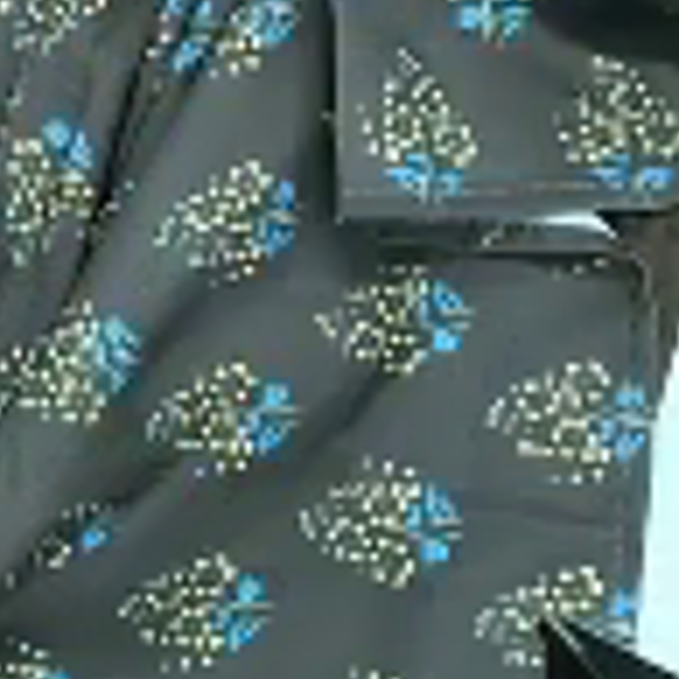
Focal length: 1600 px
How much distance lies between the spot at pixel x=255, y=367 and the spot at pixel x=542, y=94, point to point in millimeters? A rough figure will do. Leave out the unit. 100
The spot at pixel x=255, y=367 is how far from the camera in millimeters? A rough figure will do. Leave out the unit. 409
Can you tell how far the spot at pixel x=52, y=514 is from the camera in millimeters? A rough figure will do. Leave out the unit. 404
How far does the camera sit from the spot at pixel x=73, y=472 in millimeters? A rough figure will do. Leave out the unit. 403
